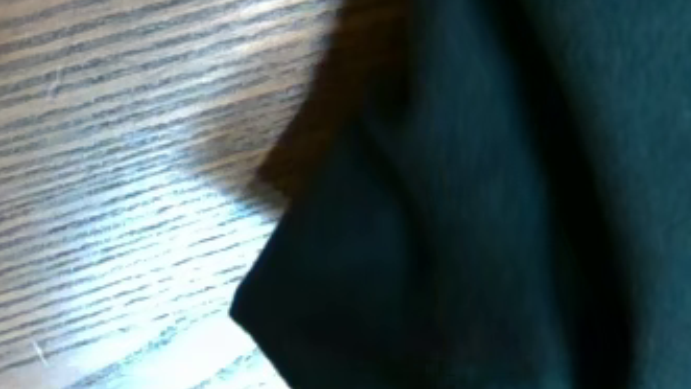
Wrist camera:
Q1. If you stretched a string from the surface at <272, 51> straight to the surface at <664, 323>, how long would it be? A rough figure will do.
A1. About 10 cm

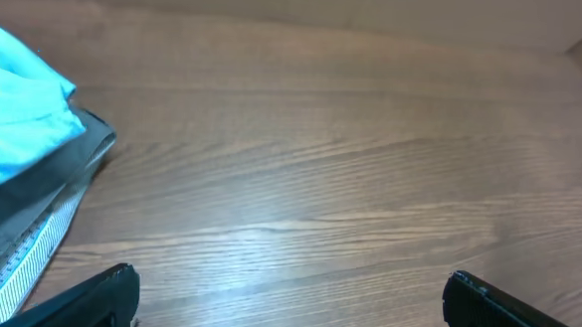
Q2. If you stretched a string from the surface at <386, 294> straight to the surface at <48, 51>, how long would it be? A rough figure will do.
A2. About 55 cm

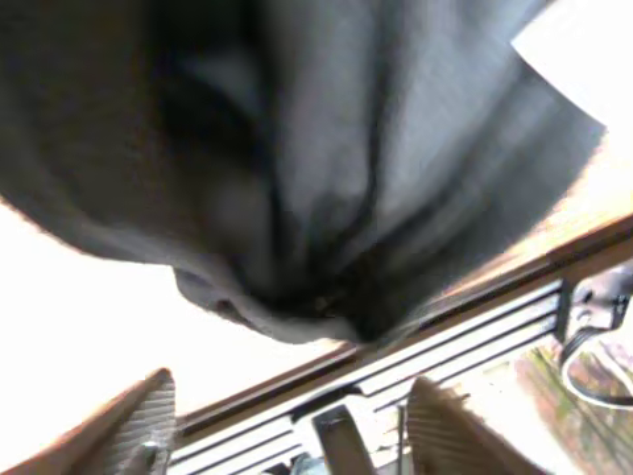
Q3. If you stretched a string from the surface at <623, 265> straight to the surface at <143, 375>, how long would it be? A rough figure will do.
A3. About 26 cm

